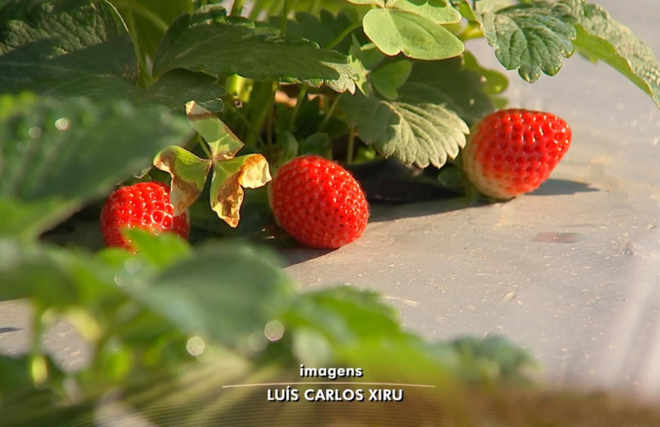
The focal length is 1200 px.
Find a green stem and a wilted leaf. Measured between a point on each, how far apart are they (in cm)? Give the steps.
Green stem: pixel (139, 53), depth ≈ 46.9 cm
Wilted leaf: pixel (236, 183), depth ≈ 40.2 cm
Difference in the image plane ≈ 6.8 cm
Depth difference = 46.9 − 40.2 = 6.7 cm
Total distance = √(difference in the image plane² + depth difference²) = √(6.8² + 6.7²) = 9.5 cm
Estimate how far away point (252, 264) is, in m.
0.25
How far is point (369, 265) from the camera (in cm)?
40.7
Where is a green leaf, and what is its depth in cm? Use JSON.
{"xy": [247, 52], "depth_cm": 40.7}
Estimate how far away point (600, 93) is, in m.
0.61
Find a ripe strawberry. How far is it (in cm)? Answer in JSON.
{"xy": [515, 151], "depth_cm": 45.5}
